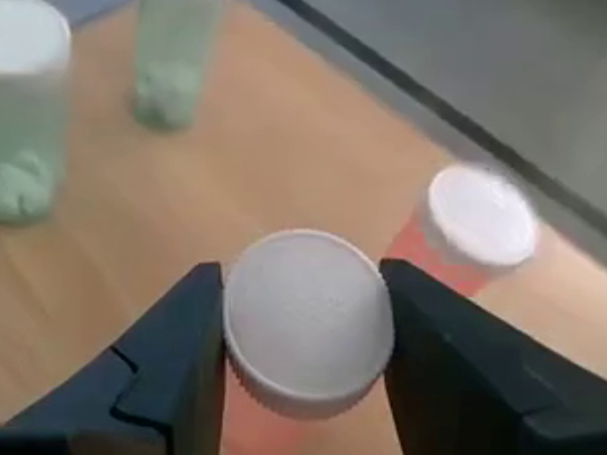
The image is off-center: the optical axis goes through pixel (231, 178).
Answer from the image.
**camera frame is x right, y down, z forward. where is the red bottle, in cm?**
(0.9, 2.0, 8.9)

